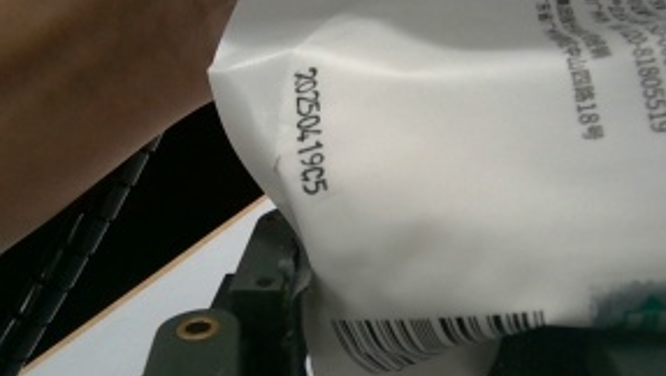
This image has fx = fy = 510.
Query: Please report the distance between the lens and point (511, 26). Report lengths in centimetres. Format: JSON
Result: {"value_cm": 7.8}
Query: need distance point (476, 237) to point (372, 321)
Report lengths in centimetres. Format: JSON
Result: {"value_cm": 2.2}
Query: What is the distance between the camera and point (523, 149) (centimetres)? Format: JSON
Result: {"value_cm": 7.2}
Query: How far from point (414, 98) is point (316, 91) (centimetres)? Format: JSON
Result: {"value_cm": 1.5}
